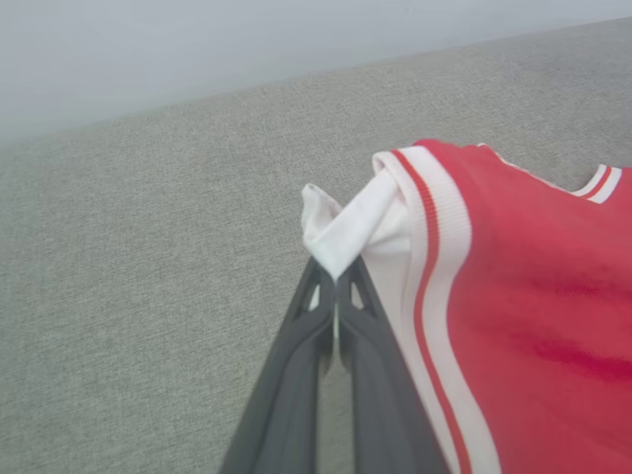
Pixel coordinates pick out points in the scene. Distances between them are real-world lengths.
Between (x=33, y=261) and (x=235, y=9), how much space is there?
36.3cm

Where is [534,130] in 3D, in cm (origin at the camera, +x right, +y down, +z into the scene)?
(17.3, -8.5, 28.1)

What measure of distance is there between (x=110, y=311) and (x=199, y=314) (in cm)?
5.2

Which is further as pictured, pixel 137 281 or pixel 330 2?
pixel 330 2

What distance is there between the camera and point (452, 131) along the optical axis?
285mm

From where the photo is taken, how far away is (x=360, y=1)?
48.1cm

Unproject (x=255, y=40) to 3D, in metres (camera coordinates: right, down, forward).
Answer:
(-0.078, -0.254, 0.487)

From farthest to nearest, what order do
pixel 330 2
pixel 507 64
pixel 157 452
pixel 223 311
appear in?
pixel 330 2 → pixel 507 64 → pixel 223 311 → pixel 157 452

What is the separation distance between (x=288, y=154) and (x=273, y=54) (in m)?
0.291

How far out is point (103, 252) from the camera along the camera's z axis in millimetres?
248

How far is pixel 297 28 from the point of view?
0.489 m

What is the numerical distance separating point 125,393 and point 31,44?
432mm

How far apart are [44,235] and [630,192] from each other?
0.396 metres

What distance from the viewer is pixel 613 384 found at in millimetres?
177

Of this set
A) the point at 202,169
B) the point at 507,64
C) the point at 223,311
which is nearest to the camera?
the point at 223,311

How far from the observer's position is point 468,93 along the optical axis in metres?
0.318

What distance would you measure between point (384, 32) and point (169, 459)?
0.549 meters

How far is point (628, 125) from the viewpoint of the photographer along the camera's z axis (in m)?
0.278

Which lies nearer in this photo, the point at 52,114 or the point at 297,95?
the point at 297,95

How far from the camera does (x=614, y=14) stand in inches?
23.33

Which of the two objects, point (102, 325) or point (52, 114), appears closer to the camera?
point (102, 325)

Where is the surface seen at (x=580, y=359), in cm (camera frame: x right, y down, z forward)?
(13.9, 6.5, 18.3)

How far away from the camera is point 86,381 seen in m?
0.201
